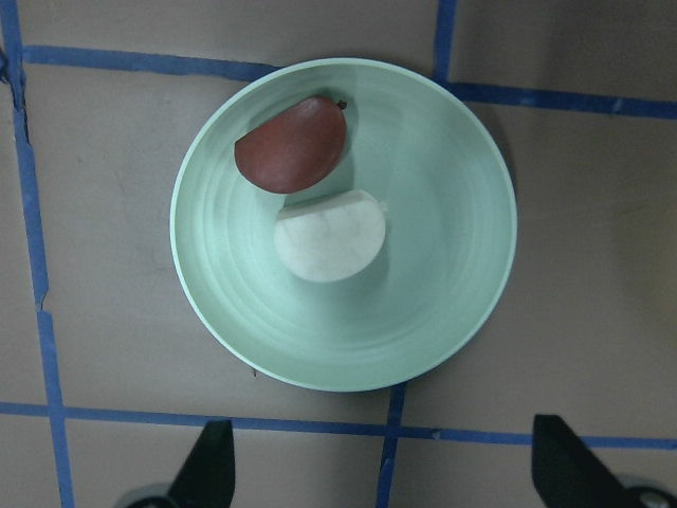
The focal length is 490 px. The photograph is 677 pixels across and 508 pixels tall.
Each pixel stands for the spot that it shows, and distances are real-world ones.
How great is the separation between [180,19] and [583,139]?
0.241 meters

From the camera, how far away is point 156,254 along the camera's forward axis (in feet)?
1.021

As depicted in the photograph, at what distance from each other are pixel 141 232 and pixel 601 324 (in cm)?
31.1

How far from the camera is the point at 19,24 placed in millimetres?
265

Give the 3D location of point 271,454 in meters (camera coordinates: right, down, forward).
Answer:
(-0.052, 0.148, 0.366)

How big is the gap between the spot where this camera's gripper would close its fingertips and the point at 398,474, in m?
0.244

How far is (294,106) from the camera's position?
25.5 centimetres

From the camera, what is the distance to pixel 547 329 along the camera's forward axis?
33.6cm

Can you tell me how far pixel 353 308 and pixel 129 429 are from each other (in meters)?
0.188

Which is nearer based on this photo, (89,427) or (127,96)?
(127,96)

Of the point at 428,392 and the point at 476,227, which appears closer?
the point at 476,227

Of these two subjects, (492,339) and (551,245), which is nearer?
(551,245)

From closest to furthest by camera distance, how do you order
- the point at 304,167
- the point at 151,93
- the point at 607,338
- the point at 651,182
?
the point at 304,167, the point at 151,93, the point at 651,182, the point at 607,338

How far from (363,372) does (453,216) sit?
11.7cm

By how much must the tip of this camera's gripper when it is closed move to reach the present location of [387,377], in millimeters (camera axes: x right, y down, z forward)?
(18, 22, 160)

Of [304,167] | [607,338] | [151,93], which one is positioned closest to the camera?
[304,167]

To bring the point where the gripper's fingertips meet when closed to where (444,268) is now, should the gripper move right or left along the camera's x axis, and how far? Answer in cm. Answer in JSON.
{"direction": "right", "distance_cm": 5.3}

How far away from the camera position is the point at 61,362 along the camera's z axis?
1.100ft

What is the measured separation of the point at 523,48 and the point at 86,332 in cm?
32.5

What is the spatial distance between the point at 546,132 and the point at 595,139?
30 millimetres

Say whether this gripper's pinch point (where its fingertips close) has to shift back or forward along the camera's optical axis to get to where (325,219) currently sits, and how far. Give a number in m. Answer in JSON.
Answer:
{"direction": "forward", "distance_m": 0.103}

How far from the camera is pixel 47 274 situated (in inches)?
12.35

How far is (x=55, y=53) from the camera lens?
0.887ft

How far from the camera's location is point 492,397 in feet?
1.160

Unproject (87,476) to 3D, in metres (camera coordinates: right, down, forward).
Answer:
(-0.191, 0.166, 0.369)

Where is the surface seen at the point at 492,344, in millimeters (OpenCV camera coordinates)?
(104, 61, 339)

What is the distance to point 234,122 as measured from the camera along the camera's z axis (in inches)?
10.56
